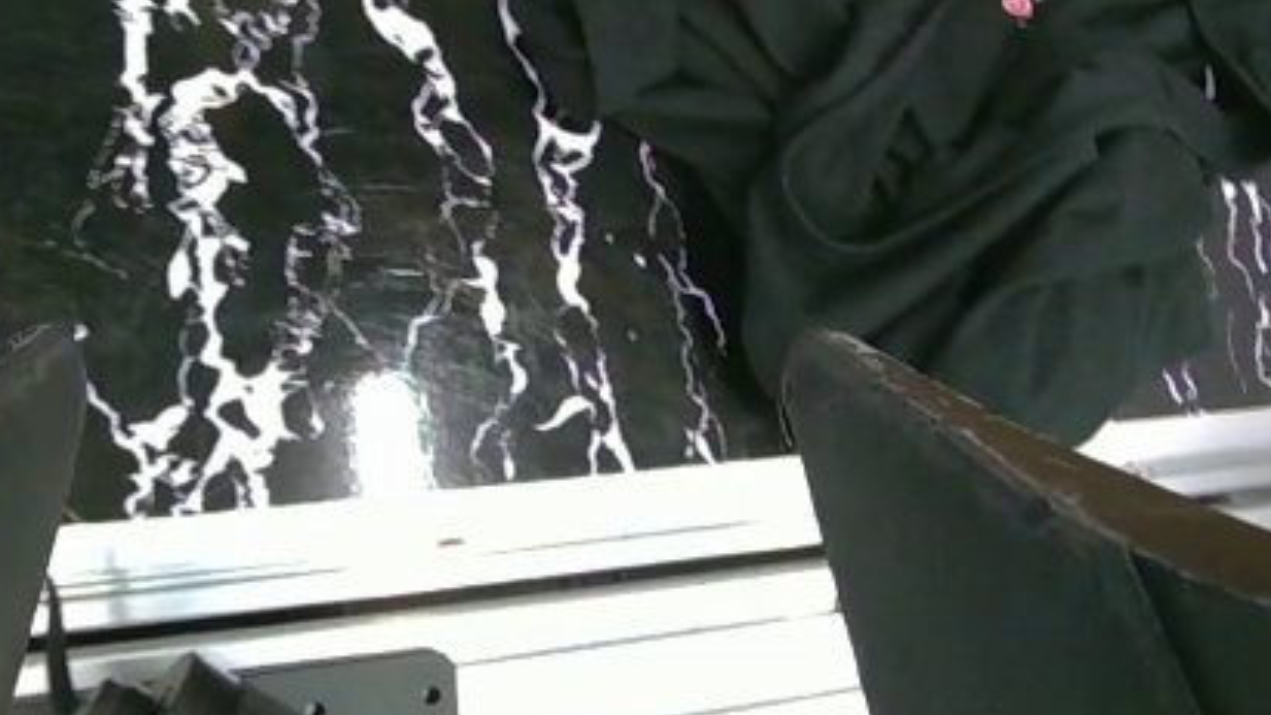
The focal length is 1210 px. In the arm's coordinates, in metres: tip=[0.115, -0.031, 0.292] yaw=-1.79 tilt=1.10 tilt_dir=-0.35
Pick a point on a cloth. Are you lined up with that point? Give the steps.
Cloth: pixel (963, 156)
Spot straight below the gripper: (238, 432)
Error right in the picture ≈ 0.260 m
Error up in the picture ≈ 0.106 m
Picture right, in the arm's axes = (cos(yaw), sin(yaw)) = (cos(-1.79), sin(-1.79)) = (-0.217, -0.976)
Picture up, in the arm's axes = (-sin(yaw), cos(yaw)) = (0.976, -0.217)
Move = error right × picture right + error up × picture up = 0.260 × (-0.217, -0.976) + 0.106 × (0.976, -0.217) = (0.047, -0.277) m
New position = tip + move = (0.115, -0.031) + (0.047, -0.277) = (0.162, -0.308) m
Length of the move = √(0.047² + (-0.277)²) = 0.281 m
Lined up (within 0.02 m)? 0.281 ≥ 0.02, so no
